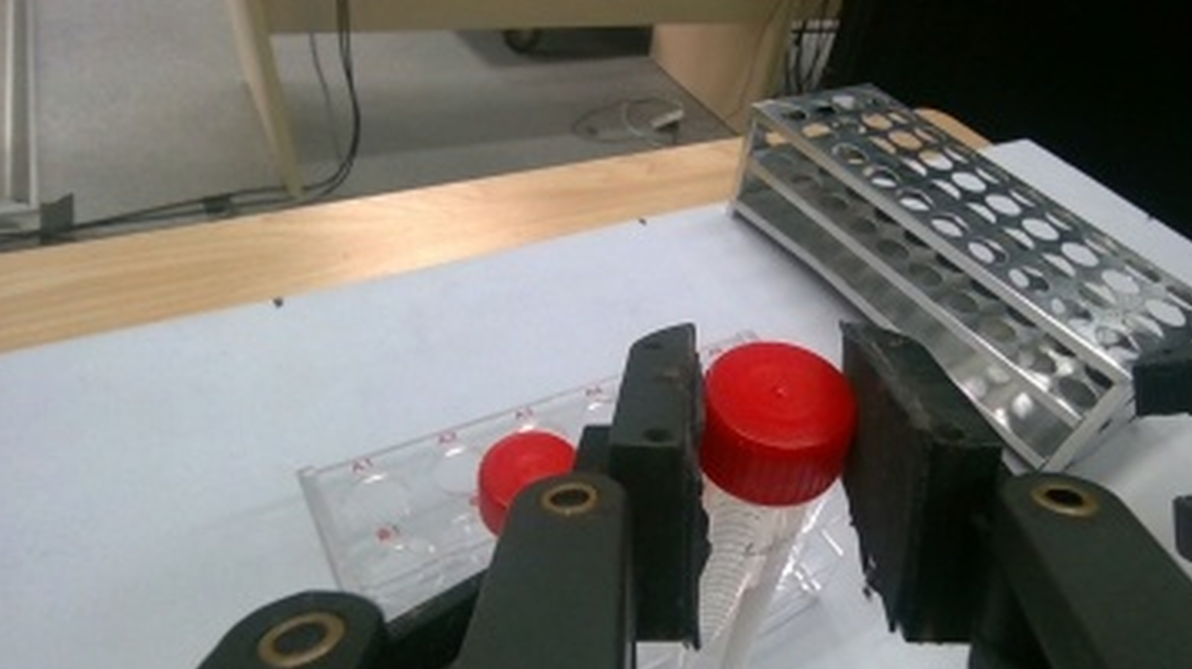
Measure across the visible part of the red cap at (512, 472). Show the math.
Real span ~ 1.9 cm
Opposite edges: (479, 503), (553, 436)
Apparent span = sqrt((553 - 479)**2 + (503 - 436)**2) = 100 px
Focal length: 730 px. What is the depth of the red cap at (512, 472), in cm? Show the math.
Distance = focal length * real span / apparent span = 730 * 1.9 / 100 = 13.9 cm
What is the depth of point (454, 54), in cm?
215.0
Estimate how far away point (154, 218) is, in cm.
141.5
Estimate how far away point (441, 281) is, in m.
0.36
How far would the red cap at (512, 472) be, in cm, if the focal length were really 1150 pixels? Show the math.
Distance = focal length * real span / apparent span = 1150 * 1.9 / 100 = 21.9 cm
